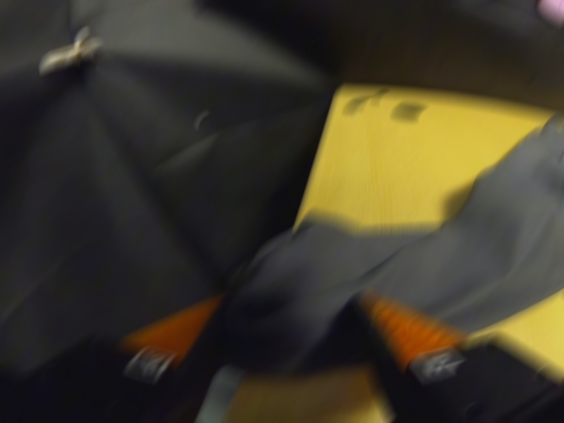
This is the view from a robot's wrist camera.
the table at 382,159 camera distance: 28.0 cm
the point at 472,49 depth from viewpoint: 29.1 cm
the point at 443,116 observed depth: 35.7 cm
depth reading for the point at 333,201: 24.3 cm
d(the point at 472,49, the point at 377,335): 56.4 cm
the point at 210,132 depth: 45.5 cm
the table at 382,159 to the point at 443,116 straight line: 21.8 cm
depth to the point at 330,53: 39.8 cm
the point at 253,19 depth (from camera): 33.6 cm
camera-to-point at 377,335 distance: 9.8 cm
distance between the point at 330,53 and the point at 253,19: 16.8 cm
